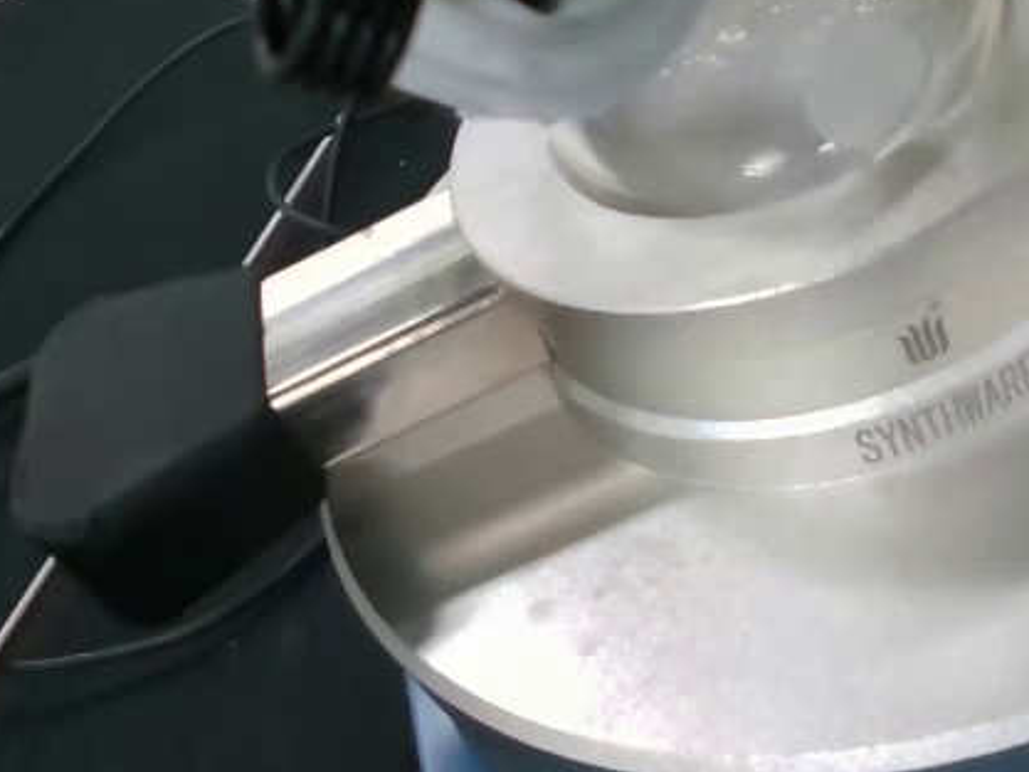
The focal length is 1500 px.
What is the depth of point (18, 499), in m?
0.167
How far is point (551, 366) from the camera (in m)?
0.172
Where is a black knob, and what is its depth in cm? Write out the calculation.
Position in the image: (144, 440)
Edge pixels: (10, 501), (277, 413)
Size in pixels = sqrt((277 - 10)^2 + (501 - 413)^2) = 281 px
Real size ≈ 3.2 cm
Distance from the camera = focal length * real size / size in pixels = 1500 * 3.2 / 281 = 17.1 cm
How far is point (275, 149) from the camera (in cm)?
44.6
